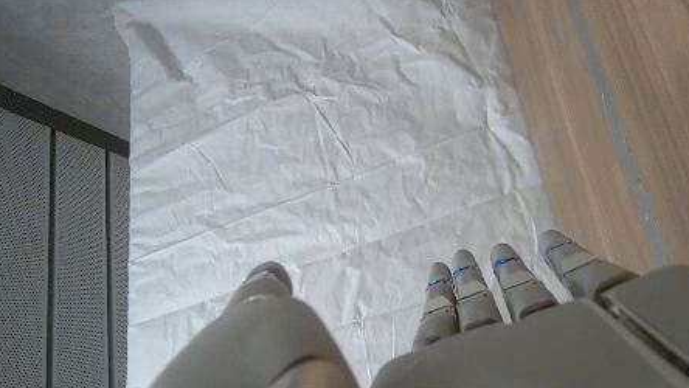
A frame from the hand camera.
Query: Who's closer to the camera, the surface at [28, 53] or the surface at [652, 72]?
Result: The closer one is the surface at [652, 72].
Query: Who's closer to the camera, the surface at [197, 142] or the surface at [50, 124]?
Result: The closer one is the surface at [197, 142].
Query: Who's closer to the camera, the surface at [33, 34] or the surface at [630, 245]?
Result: The closer one is the surface at [630, 245].
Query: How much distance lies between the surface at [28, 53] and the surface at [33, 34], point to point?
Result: It comes to 0.091 m.
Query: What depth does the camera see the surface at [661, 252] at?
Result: 0.226 m or so.
